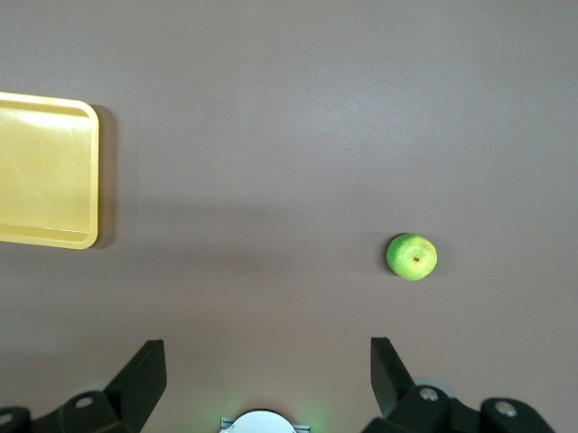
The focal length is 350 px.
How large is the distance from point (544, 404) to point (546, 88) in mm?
609

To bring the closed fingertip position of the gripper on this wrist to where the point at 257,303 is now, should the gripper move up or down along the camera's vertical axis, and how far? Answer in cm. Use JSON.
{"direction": "down", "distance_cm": 10.5}

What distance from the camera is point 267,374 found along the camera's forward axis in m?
0.701

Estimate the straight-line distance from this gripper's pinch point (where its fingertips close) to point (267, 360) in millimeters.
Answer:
578

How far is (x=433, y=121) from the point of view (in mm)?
603

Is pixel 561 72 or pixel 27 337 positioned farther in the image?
pixel 27 337

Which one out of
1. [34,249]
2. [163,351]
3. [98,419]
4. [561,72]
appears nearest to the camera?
[98,419]

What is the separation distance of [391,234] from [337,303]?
16.7 centimetres

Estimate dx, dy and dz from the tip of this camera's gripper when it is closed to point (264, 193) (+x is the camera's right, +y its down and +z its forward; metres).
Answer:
(-0.038, -0.104, 0.471)

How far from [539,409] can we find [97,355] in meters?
0.901

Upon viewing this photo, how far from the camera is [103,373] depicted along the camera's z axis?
71.2cm

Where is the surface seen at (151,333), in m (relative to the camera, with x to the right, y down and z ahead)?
(-0.278, 0.230, 0.692)

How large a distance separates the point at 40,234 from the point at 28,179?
10.4 centimetres

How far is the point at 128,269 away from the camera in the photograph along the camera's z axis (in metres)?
0.669

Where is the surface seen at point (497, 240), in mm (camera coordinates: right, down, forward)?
(379, 41, 638)

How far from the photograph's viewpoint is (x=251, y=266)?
66.1 centimetres

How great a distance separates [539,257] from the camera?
0.641m

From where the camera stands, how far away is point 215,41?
591mm

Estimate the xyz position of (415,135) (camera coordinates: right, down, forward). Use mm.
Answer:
(218, -144, 609)

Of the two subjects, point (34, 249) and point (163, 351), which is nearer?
point (163, 351)

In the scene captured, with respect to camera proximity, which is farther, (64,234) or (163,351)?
(64,234)

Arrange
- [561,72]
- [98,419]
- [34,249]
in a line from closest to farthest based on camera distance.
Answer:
[98,419], [561,72], [34,249]

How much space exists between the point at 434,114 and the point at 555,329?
1.567 ft

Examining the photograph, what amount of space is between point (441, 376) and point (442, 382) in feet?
0.043

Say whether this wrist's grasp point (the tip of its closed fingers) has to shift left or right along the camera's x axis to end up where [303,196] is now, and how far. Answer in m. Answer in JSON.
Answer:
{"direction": "right", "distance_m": 0.034}

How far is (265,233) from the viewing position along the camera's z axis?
2.127 ft

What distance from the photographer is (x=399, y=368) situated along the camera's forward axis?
0.120 meters
